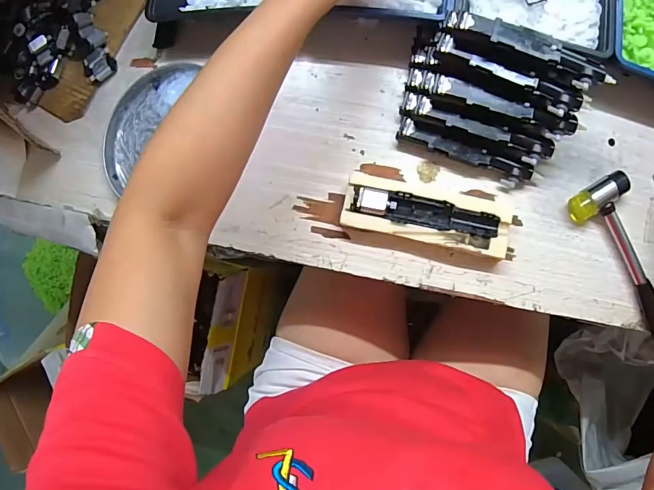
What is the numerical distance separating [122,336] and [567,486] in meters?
1.126

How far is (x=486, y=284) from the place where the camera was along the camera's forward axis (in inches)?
14.32

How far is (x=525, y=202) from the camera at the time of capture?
1.191 ft

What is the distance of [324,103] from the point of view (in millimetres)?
394

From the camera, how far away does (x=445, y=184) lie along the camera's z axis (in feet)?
1.221

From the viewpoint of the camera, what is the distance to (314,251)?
38.6 centimetres

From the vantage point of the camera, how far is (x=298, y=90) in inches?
15.67

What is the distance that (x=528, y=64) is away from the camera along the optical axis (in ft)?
0.942

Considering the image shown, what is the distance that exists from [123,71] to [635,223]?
54.6 centimetres

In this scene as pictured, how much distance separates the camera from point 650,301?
329mm

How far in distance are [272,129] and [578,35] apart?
0.291 metres

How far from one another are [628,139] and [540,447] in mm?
890

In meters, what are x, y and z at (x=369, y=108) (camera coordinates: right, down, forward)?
(0.036, -0.122, 0.386)

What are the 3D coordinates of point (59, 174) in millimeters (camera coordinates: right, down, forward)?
(-298, -78, 426)

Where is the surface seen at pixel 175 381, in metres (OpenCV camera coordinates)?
(-0.073, 0.063, 0.196)

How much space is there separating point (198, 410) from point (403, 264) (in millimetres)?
817

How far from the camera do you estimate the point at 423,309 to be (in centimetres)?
58.1

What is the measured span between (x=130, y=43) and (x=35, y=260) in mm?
948
